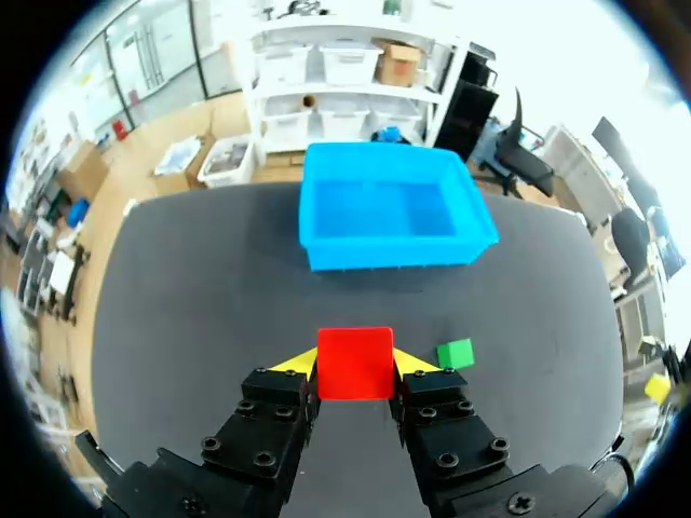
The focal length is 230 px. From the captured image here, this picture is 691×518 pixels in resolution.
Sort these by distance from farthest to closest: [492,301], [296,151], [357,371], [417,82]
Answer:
[296,151], [417,82], [492,301], [357,371]

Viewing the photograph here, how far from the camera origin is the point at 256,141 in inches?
47.15

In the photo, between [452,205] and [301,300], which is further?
[452,205]

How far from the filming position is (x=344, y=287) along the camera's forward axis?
0.27 m

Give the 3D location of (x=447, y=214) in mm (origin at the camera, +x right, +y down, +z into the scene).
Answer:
(145, -79, 332)

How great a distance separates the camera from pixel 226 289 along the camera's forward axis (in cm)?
25.2

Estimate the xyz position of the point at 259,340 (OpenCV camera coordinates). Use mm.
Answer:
(-108, 86, 231)

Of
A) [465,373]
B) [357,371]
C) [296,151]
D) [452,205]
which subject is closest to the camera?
[357,371]

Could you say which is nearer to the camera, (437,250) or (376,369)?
(376,369)

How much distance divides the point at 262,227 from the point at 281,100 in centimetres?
133.9

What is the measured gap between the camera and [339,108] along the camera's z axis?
3.703 feet

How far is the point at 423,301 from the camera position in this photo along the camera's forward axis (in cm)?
26.8

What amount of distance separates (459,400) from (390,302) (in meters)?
0.20

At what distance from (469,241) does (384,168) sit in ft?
0.56

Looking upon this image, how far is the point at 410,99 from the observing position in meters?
1.27

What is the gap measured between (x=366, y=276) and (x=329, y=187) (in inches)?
5.97

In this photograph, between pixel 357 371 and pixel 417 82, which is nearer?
pixel 357 371

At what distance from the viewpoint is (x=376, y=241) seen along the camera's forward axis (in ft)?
0.71

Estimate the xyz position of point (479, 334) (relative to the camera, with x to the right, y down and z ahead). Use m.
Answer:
(0.161, 0.090, 0.254)

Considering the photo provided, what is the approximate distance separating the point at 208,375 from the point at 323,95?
1.52m

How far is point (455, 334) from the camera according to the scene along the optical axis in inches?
9.95

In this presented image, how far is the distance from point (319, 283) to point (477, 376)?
0.757 feet

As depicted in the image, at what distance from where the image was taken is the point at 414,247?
9.45 inches
